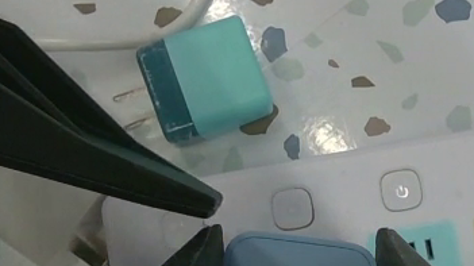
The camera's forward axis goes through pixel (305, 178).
**Question:** Assuming the axes x right, y down, z forward, what is the location of the teal charger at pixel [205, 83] in cm relative to the camera?
**Answer:** (-3.9, -3.7, 20.7)

